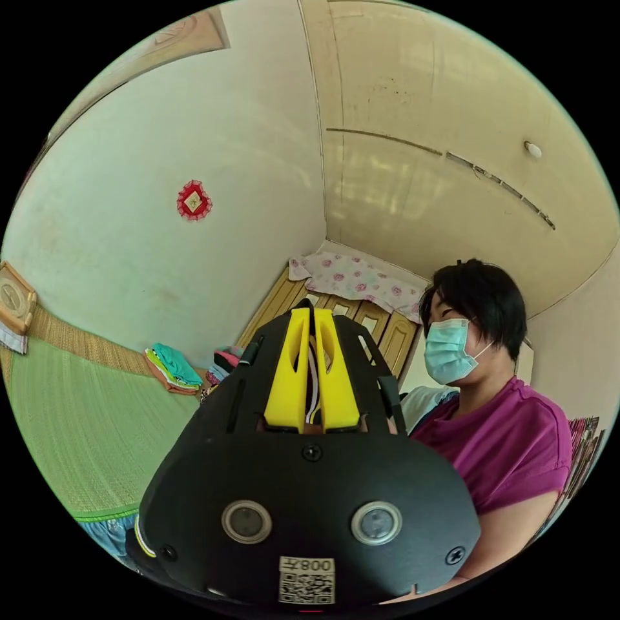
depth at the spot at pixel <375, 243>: 93.8 in
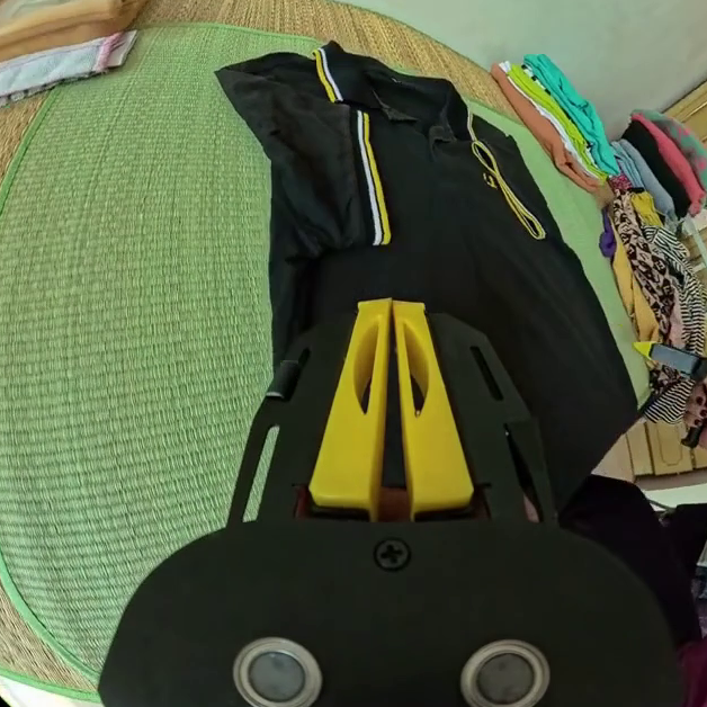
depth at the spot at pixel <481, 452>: 2.7 in
